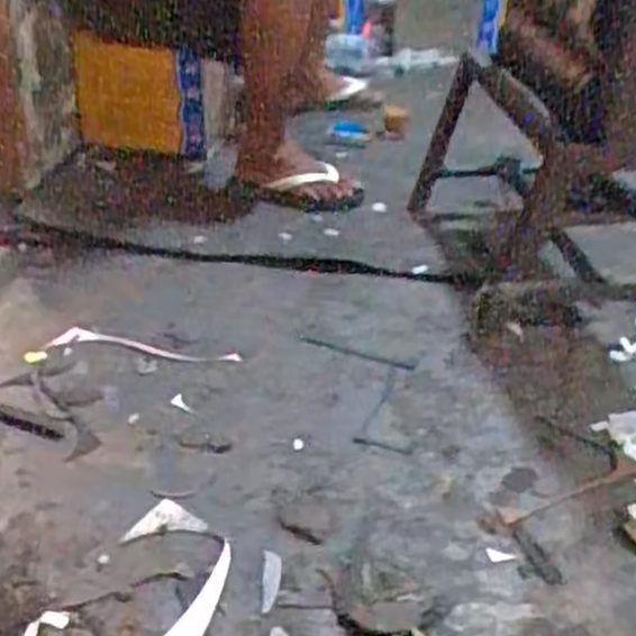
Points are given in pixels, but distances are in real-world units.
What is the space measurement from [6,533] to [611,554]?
61.3 cm

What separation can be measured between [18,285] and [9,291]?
0.051 ft

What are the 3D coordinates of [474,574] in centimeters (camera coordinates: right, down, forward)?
(15.3, 25.1, 84.6)

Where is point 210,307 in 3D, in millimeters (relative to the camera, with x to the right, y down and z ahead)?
(-154, -15, 1243)

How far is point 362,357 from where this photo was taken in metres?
1.151

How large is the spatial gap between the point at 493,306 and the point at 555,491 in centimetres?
30.8

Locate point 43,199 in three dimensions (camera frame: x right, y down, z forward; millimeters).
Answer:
(-525, -226, 1662)

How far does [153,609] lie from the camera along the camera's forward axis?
790mm

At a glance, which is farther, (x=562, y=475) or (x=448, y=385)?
(x=448, y=385)

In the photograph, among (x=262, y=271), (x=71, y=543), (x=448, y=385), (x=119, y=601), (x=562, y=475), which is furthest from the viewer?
(x=262, y=271)

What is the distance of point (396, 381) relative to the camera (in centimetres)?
111.3

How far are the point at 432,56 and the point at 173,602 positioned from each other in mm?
1750

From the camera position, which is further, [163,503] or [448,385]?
[448,385]

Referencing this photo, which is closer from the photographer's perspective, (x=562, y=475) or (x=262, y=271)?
(x=562, y=475)

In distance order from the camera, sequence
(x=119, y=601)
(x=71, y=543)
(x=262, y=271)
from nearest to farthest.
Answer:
(x=119, y=601) < (x=71, y=543) < (x=262, y=271)

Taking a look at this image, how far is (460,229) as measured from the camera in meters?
1.404

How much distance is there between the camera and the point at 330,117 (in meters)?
1.868

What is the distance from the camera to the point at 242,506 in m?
0.916

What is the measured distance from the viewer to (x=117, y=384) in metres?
1.088

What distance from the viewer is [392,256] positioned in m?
1.382

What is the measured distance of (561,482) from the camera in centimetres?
95.8

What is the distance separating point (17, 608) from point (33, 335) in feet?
1.677

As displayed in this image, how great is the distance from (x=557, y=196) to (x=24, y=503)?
0.786 metres
